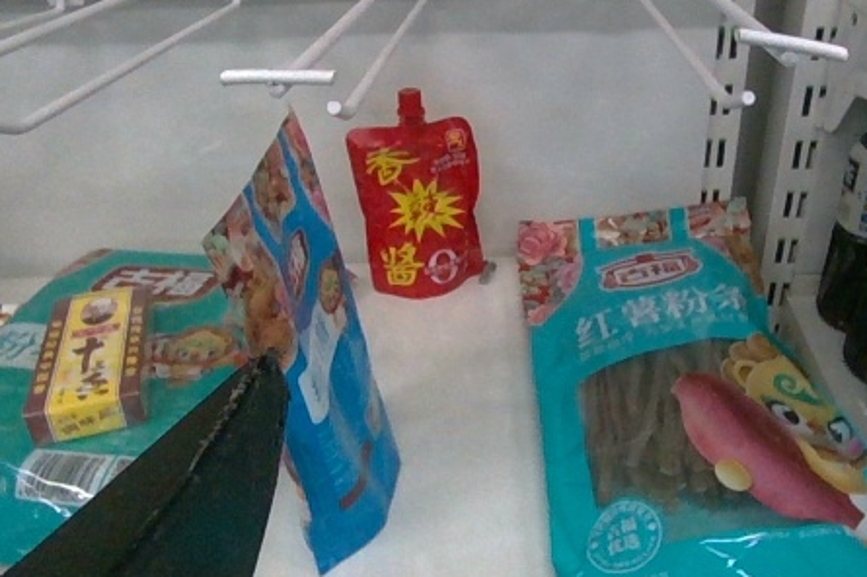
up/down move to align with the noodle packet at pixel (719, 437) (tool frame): down: 27.2 centimeters
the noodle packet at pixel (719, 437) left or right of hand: right
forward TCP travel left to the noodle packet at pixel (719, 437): 24.4 centimeters
